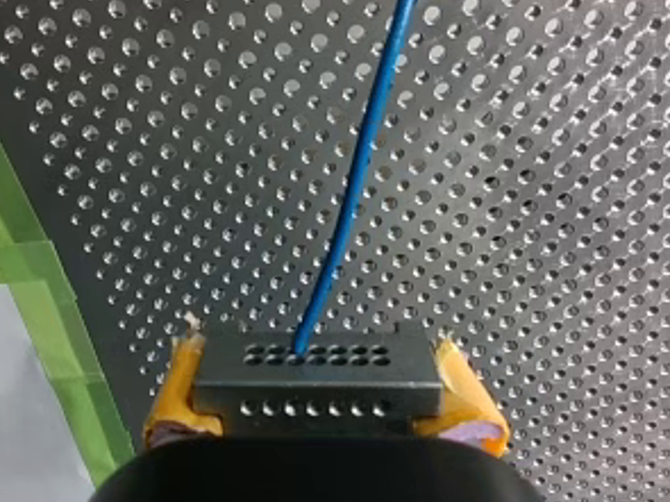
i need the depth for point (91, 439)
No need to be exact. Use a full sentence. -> The distance from the camera to point (91, 439) comes out to 507 mm.
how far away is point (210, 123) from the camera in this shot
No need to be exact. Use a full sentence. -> From where the picture was taken, point (210, 123) is about 393 mm away.
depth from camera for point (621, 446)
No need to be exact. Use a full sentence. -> Relative to the camera, point (621, 446) sits at a depth of 506 mm.
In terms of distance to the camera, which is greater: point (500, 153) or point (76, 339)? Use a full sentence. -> Checking point (500, 153) against point (76, 339), the farther from the camera turns out to be point (76, 339).
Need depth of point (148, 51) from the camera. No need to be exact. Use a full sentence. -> In this image, the depth of point (148, 51) is roughly 370 mm.
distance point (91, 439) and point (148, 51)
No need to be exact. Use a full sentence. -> The real-world distance between point (91, 439) and point (148, 51) is approximately 297 mm.
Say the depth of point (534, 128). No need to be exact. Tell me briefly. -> The distance between the lens and point (534, 128) is 393 mm.
